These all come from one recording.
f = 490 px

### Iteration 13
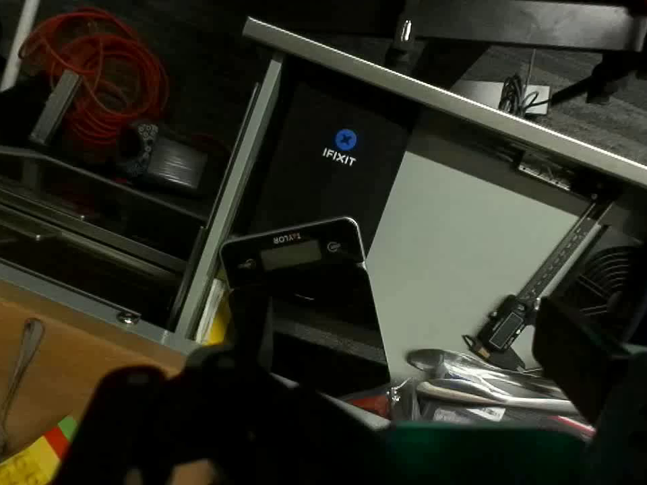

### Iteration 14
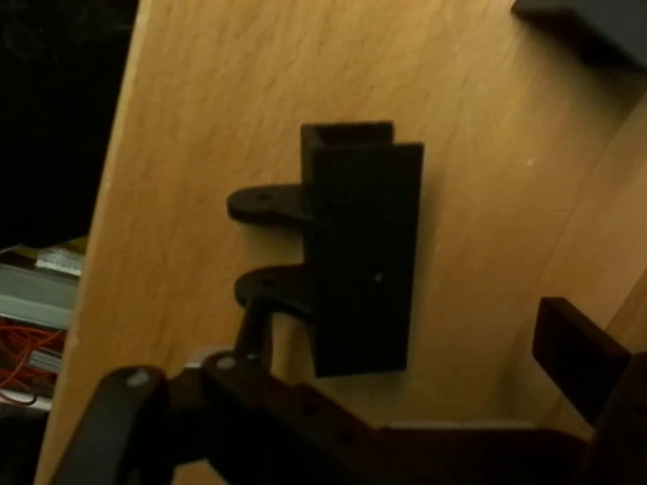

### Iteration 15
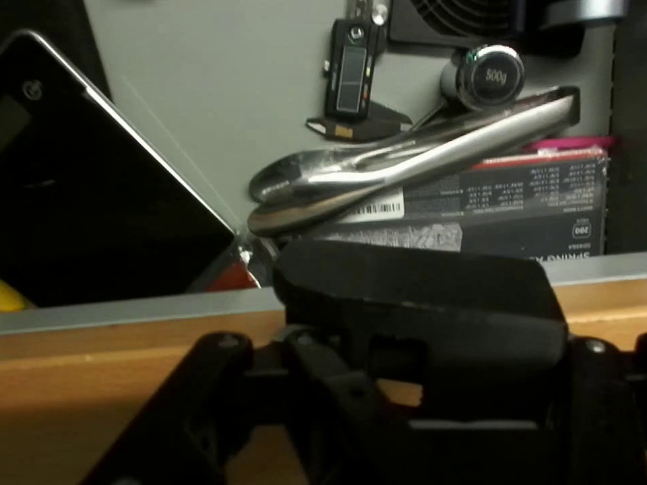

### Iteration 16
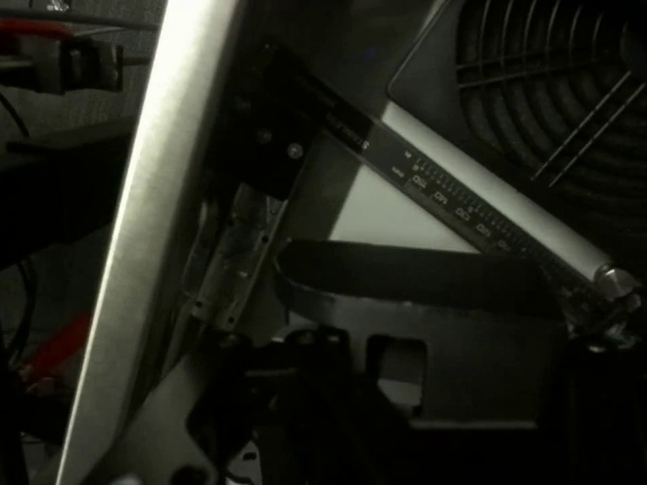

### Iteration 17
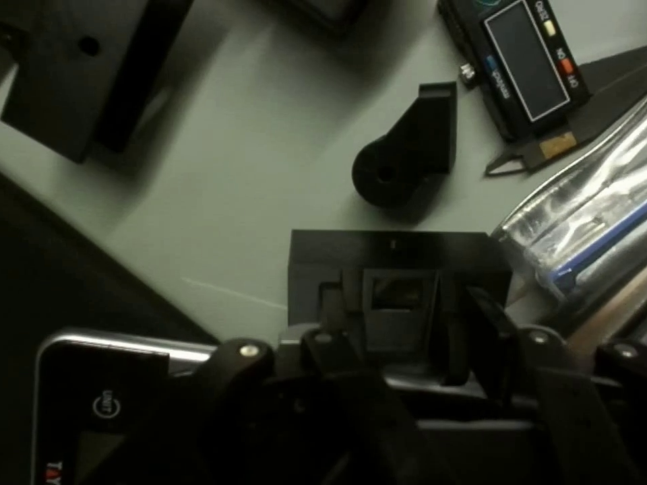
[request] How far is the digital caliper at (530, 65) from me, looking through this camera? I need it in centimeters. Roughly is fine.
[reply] 18 cm
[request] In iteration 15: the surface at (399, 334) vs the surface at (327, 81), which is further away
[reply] The surface at (327, 81)
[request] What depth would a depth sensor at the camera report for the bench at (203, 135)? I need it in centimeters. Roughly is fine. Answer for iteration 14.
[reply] 16 cm
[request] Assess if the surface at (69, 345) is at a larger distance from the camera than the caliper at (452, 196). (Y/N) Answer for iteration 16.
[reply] Y
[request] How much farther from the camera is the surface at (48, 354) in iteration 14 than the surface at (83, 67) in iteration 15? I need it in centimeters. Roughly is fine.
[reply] 84 cm
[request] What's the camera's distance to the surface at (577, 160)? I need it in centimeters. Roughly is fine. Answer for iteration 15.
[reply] 33 cm
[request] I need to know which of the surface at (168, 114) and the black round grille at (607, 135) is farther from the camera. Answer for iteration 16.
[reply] The black round grille at (607, 135)
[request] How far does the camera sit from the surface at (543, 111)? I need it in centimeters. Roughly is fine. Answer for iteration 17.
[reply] 18 cm
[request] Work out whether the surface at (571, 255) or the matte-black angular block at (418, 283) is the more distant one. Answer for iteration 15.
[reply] The surface at (571, 255)
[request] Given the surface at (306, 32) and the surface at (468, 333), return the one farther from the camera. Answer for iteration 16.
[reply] The surface at (306, 32)
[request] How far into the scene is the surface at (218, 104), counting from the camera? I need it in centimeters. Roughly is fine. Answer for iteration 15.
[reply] 36 cm
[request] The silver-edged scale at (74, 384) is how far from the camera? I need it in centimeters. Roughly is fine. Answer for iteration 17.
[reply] 20 cm
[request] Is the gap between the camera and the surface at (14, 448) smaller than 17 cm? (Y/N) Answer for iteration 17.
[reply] N
